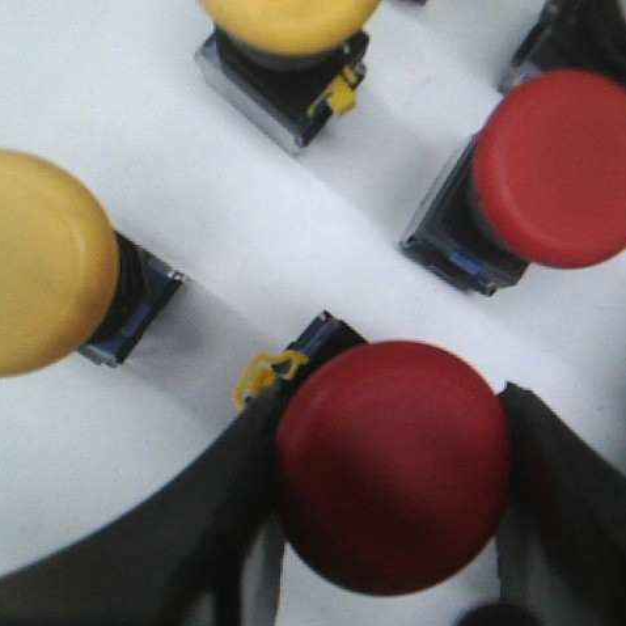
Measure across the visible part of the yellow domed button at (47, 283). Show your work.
Physical size: about 3.4 cm
Edges: (47, 163), (47, 364)
Size in pixels = 364 - 163 = 201 px
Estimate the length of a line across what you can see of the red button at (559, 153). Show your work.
Physical size: about 3.8 cm
Edges: (524, 83), (610, 256)
Size in pixels = sqrt((610 - 524)^2 + (256 - 83)^2) = 193 px
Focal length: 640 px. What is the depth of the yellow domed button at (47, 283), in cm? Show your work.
Distance = focal length * physical size / size in pixels = 640 * 3.4 / 201 = 10.8 cm
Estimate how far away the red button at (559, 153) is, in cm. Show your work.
Distance = focal length * physical size / size in pixels = 640 * 3.8 / 193 = 12.6 cm
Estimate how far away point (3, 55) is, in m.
0.176
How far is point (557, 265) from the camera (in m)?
0.127
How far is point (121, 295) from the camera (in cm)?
13.9
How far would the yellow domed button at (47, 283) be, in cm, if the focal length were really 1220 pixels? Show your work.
Distance = focal length * physical size / size in pixels = 1220 * 3.4 / 201 = 20.6 cm
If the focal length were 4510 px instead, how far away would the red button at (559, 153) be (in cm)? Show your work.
Distance = focal length * physical size / size in pixels = 4510 * 3.8 / 193 = 88.8 cm
